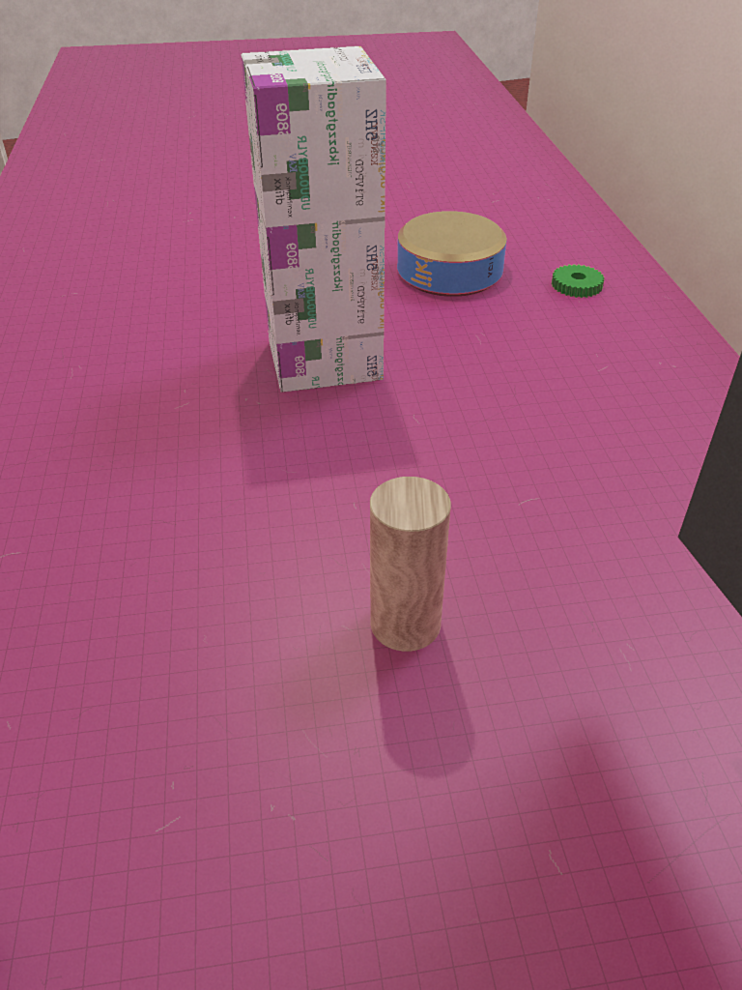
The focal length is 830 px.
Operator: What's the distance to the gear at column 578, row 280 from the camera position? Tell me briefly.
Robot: Maybe 64.6 cm.
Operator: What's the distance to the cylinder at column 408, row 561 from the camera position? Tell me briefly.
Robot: Maybe 35.1 cm.
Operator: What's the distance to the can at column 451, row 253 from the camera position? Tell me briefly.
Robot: Maybe 62.1 cm.
